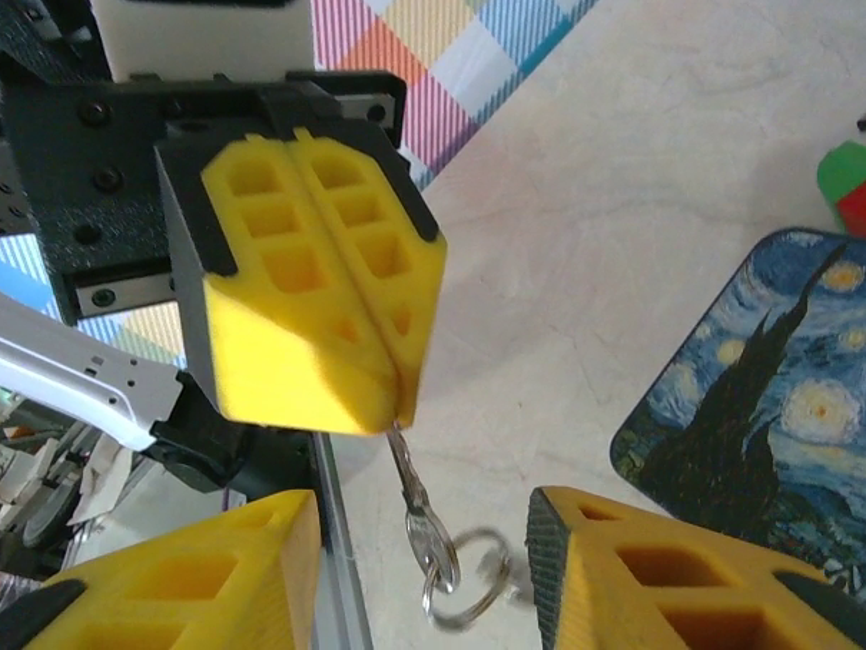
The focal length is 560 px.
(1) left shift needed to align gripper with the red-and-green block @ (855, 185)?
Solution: no
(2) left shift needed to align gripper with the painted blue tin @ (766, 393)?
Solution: no
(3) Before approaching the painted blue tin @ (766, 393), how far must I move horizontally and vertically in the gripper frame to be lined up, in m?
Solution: The gripper should go 0.128 meters right and 0.047 meters down.
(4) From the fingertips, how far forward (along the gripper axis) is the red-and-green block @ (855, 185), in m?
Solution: 0.204 meters from the fingertips.
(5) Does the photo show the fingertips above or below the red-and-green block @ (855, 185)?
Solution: The fingertips appear below the red-and-green block @ (855, 185) in the photo.
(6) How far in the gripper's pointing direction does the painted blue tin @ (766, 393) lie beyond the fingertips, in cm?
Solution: The painted blue tin @ (766, 393): 10.4 centimeters.
